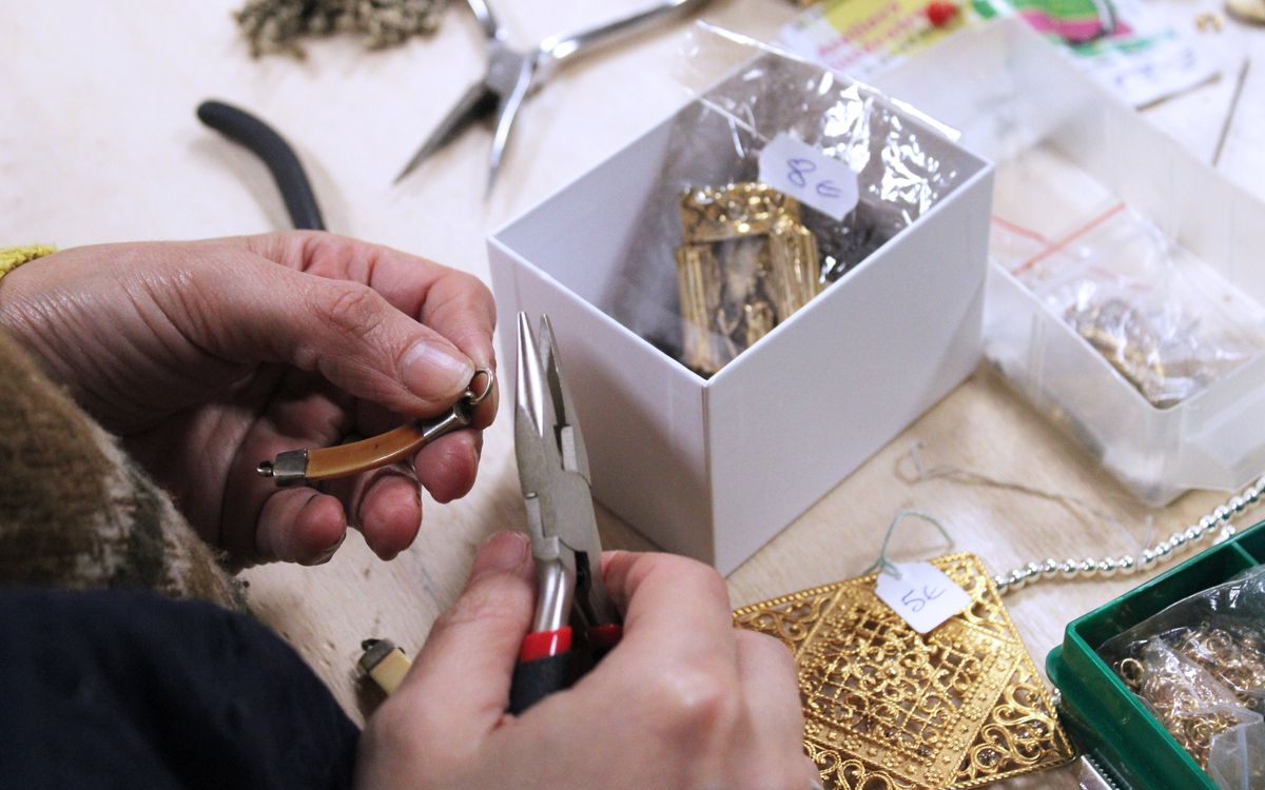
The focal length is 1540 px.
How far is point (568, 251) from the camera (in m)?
0.427
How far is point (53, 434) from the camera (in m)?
0.295
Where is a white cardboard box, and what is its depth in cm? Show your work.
Location: (761, 394)
Endpoints: (507, 360), (978, 356)
Apparent size = √((978 − 507)² + (360 − 356)²) = 471 px
Actual size ≈ 12.2 cm
Distance from the camera = focal length × actual size / apparent size = 1540 × 12.2 / 471 = 39.9 cm
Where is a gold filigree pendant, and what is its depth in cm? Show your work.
Location: (740, 270)
Endpoints: (709, 373), (765, 185)
Apparent size = √((765 − 709)² + (373 − 185)²) = 196 px
Actual size ≈ 5.5 cm
Distance from the camera = focal length × actual size / apparent size = 1540 × 5.5 / 196 = 43.2 cm
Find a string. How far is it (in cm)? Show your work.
Location: (1017, 487)
Endpoints: (898, 463), (1151, 532)
Apparent size = √((1151 − 898)² + (532 − 463)²) = 262 px
Actual size ≈ 7.2 cm
Distance from the camera = focal length × actual size / apparent size = 1540 × 7.2 / 262 = 42.3 cm
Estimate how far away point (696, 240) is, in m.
0.434
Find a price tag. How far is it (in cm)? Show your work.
Location: (809, 176)
Endpoints: (764, 150), (855, 203)
Apparent size = √((855 − 764)² + (203 − 150)²) = 105 px
Actual size ≈ 3.0 cm
Distance from the camera = focal length × actual size / apparent size = 1540 × 3.0 / 105 = 44.0 cm
